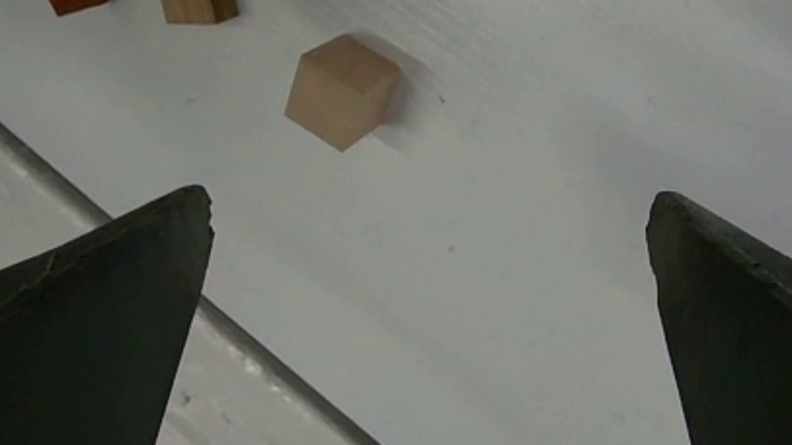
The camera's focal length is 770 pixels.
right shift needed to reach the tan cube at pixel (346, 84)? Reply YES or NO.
NO

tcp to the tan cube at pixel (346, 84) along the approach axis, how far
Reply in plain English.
Along the gripper's pointing direction, the tan cube at pixel (346, 84) lies ahead of the fingertips by 4.3 inches.

